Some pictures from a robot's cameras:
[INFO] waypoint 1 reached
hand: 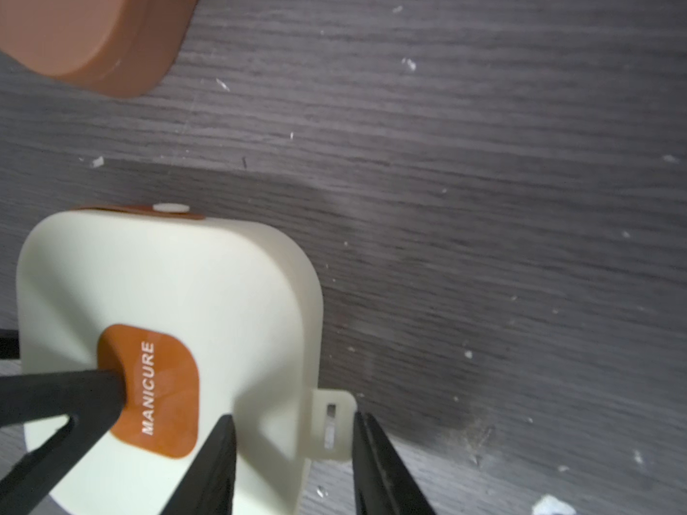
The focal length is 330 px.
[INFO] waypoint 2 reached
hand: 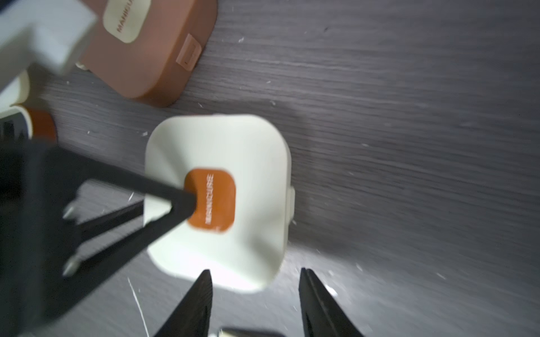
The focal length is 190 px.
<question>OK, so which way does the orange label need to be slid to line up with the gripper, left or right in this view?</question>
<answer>Right</answer>
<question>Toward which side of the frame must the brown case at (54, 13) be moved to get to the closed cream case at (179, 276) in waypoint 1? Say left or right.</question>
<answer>Right</answer>
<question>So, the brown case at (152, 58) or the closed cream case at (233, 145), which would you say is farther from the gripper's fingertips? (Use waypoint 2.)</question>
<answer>The brown case</answer>
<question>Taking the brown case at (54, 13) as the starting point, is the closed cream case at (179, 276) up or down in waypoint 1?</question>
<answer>Down</answer>
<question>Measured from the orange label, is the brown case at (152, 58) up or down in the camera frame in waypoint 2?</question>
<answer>Up</answer>
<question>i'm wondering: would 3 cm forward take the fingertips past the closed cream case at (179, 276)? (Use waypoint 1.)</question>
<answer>Yes</answer>
